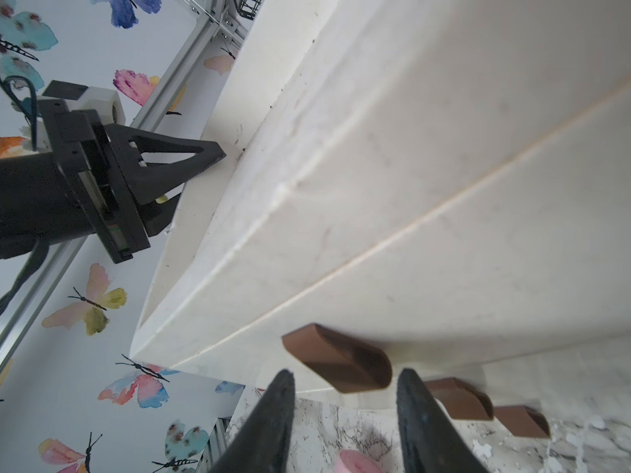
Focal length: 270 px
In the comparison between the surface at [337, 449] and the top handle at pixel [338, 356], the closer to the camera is the top handle at pixel [338, 356].
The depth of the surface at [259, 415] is 7.2 cm.
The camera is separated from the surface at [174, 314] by 9.8 cm.
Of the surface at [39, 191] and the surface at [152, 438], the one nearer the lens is the surface at [39, 191].
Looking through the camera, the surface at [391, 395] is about 14.3 cm away.
